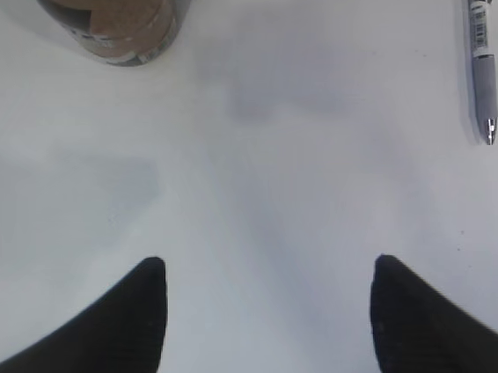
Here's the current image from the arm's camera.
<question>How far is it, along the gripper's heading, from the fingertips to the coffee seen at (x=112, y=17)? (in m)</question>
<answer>0.091 m</answer>
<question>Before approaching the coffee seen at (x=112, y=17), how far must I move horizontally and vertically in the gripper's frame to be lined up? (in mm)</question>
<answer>left: 65 mm, up: 68 mm</answer>
